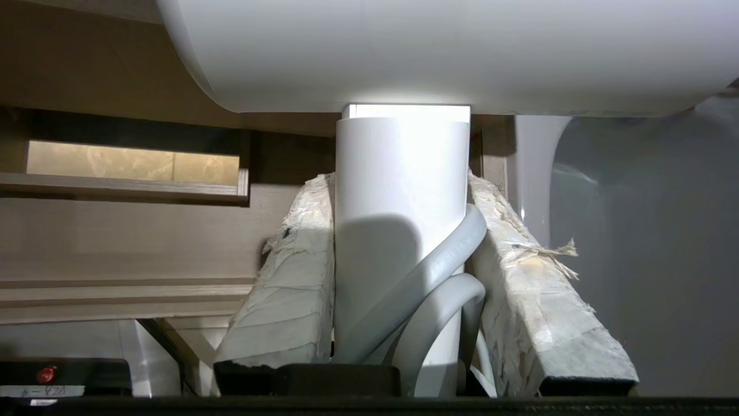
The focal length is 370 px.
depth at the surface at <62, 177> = 55.8 centimetres
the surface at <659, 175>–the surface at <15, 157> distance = 134.9 centimetres
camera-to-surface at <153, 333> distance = 73.8 centimetres
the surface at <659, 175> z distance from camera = 89.1 centimetres
